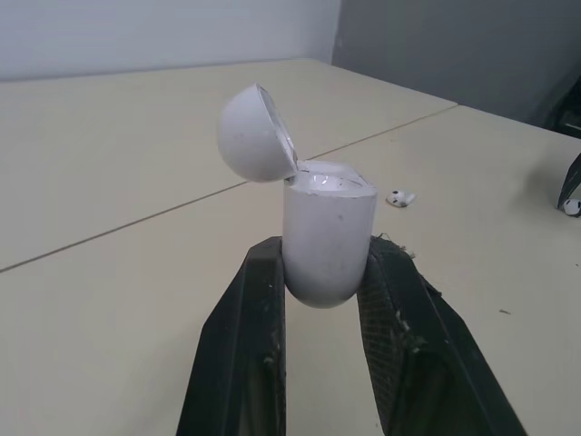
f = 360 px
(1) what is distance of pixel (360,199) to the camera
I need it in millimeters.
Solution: 73
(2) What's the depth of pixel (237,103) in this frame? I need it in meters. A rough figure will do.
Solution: 0.08
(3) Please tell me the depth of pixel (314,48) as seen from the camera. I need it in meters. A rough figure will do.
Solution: 0.87
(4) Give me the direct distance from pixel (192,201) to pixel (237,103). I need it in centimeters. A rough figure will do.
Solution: 22
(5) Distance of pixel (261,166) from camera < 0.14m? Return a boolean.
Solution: True
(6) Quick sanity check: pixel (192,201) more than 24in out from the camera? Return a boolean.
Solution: False
